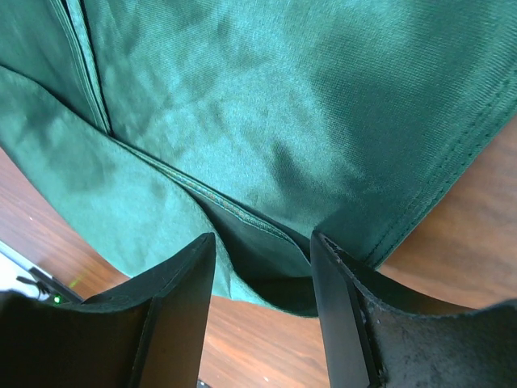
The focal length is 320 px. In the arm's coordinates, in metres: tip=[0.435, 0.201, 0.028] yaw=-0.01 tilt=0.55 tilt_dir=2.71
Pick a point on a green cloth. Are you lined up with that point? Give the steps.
Green cloth: at (257, 123)
Going straight down, the gripper lands at: (269, 228)
Error right in the picture: about -0.006 m
Error up in the picture: about 0.053 m
Picture right, in the arm's axes = (cos(yaw), sin(yaw)) = (cos(-0.01), sin(-0.01)) = (1.000, -0.010)
Picture up, in the arm's axes = (-sin(yaw), cos(yaw)) = (0.010, 1.000)
Move = error right * picture right + error up * picture up = -0.006 * (1.000, -0.010) + 0.053 * (0.010, 1.000) = (-0.005, 0.053) m
Target = tip + move = (0.435, 0.201) + (-0.005, 0.053) = (0.430, 0.254) m
Distance to move = sqrt((-0.005)^2 + 0.053^2) = 0.053 m
Lined up (within 0.02 m)? 0.053 >= 0.02, so no
